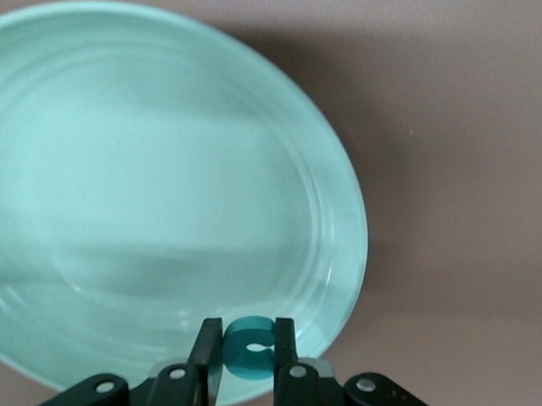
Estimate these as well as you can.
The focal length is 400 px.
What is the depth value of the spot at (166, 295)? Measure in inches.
8 in
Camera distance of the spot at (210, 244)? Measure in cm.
19 cm
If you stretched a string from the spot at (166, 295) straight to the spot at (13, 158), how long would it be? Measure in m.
0.10 m
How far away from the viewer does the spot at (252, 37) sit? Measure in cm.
15 cm
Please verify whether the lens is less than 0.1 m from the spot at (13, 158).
no
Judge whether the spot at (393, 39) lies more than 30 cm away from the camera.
no
